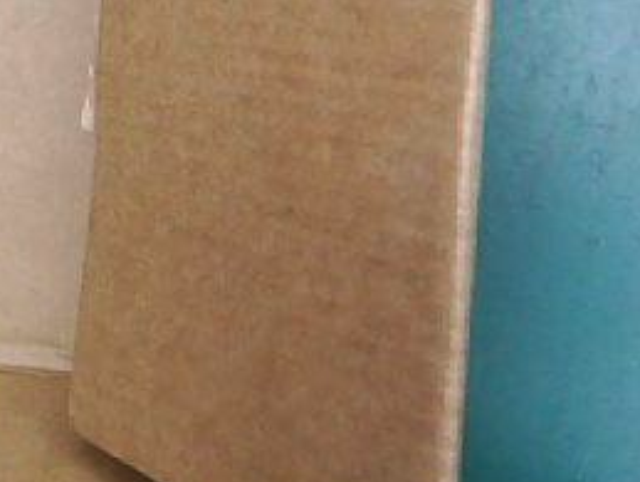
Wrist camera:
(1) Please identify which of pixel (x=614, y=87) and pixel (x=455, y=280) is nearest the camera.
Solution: Pixel (x=455, y=280).
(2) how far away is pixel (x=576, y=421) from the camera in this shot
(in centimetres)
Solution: Approximately 28.2 cm.
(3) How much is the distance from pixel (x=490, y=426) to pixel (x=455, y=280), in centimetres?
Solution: Approximately 12.9 cm.
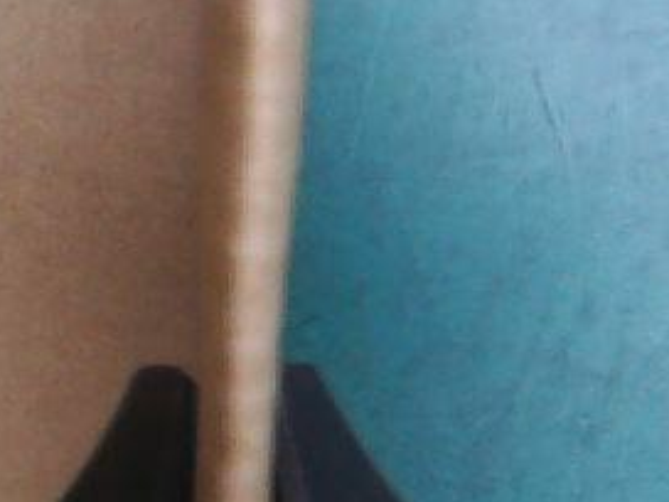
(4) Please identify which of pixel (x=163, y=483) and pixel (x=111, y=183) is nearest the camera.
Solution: Pixel (x=163, y=483).
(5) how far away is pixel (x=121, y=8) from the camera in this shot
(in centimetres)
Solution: Approximately 16.2 cm.
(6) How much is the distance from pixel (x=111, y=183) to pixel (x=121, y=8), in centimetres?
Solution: Approximately 2.5 cm.
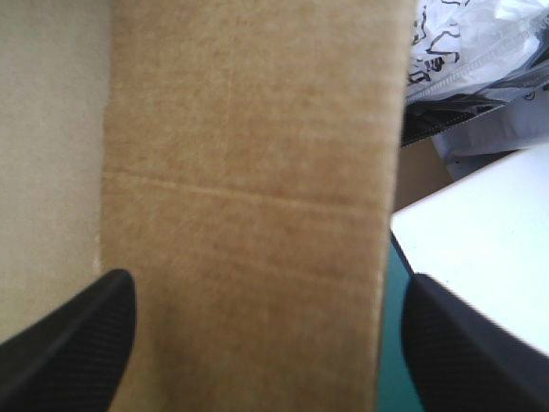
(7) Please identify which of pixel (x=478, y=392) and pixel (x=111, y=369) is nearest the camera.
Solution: Pixel (x=478, y=392).
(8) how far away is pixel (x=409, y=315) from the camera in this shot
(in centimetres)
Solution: Approximately 11.8 cm.
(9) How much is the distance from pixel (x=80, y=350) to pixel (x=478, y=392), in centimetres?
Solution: Approximately 7.4 cm.
